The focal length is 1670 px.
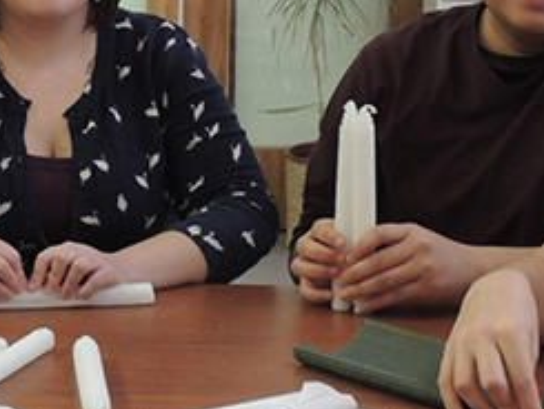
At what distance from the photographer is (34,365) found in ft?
5.58

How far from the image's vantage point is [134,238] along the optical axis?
2.40 meters

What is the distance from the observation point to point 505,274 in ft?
5.86

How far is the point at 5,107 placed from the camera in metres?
2.38

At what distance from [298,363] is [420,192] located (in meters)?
0.71

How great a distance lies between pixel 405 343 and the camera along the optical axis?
1.78m

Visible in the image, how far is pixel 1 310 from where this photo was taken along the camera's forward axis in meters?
1.96

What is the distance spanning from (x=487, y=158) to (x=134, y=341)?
74cm

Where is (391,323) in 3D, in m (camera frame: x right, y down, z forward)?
(0.14, 0.14, 1.99)

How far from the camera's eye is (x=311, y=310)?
6.68 feet

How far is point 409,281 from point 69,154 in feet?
1.97

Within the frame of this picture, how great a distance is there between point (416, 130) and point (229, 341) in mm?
688

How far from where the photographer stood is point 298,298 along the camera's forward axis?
210 centimetres

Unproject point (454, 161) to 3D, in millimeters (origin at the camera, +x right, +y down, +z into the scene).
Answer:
(254, -61, 2406)

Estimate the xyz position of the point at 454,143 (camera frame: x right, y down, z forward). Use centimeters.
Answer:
(25, -9, 241)

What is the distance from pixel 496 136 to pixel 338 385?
810 mm

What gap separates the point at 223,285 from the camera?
2.20m

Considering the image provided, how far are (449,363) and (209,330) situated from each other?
0.40m
